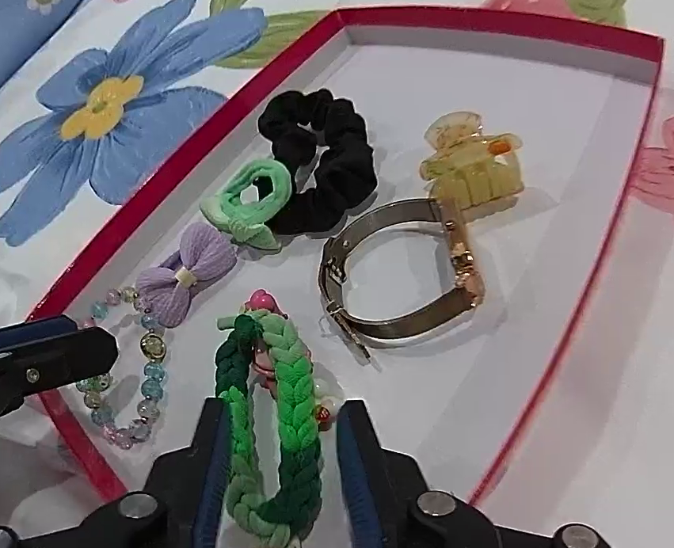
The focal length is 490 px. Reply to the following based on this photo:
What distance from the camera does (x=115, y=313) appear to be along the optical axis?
22.4 cm

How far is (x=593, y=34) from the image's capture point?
0.203m

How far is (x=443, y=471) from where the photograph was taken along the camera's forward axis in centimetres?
13.7

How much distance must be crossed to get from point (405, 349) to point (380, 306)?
22mm

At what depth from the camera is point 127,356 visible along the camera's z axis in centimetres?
20.5

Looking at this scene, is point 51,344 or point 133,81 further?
point 133,81

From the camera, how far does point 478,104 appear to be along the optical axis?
0.231 meters

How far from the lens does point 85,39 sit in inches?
17.45

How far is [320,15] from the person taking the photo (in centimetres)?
32.5

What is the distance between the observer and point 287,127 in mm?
240

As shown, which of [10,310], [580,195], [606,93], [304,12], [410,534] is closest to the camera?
[410,534]

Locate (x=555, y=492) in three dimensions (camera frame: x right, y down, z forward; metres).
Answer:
(0.066, 0.063, 0.123)

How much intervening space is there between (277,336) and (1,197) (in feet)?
1.073

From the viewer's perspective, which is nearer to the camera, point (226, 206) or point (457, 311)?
point (457, 311)

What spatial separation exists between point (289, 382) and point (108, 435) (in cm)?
9.5

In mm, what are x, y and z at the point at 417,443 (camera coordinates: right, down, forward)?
(26, 52, 145)

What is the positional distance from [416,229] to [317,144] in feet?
0.247
